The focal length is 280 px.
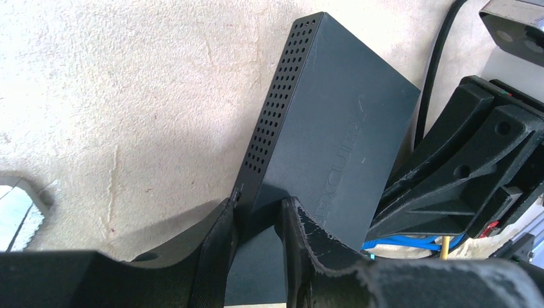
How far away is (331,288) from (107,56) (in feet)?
0.397

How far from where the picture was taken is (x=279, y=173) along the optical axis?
0.466 ft

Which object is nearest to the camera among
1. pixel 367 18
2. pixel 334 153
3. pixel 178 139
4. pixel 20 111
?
pixel 20 111

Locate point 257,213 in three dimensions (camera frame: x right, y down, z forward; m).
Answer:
(-0.010, 0.029, 0.141)

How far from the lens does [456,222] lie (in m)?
0.207

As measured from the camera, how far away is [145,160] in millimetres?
130

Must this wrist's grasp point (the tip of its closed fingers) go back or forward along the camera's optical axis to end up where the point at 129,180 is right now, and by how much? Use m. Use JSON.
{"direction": "back", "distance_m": 0.020}

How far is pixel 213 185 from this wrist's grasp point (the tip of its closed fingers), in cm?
2.8

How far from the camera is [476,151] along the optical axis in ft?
0.542

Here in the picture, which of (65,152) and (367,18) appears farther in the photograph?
(367,18)

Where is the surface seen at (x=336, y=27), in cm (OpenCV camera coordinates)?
(3.1, -6.6, 14.0)

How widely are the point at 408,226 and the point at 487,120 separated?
0.295 feet

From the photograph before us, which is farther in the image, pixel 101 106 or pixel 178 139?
pixel 178 139

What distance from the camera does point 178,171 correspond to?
13.9 centimetres

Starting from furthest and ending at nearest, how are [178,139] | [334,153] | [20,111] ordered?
[334,153] → [178,139] → [20,111]

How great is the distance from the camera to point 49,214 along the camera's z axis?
0.376 feet

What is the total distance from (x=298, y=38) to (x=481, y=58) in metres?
0.230

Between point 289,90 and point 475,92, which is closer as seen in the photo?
point 289,90

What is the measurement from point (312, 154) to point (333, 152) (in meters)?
0.016

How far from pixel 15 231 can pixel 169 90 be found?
0.080 m

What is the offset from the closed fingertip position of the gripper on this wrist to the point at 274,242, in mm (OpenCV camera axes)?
(7, 23, 2)

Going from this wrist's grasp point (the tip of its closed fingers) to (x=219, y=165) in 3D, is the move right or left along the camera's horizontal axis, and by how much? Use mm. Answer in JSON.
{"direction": "left", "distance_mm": 23}

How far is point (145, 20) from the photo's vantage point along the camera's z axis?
0.382 feet

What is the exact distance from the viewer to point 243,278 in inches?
5.71

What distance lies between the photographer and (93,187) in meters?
0.121

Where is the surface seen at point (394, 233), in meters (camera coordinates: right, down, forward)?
(0.089, 0.058, 0.207)

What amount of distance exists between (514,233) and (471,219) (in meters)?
0.372
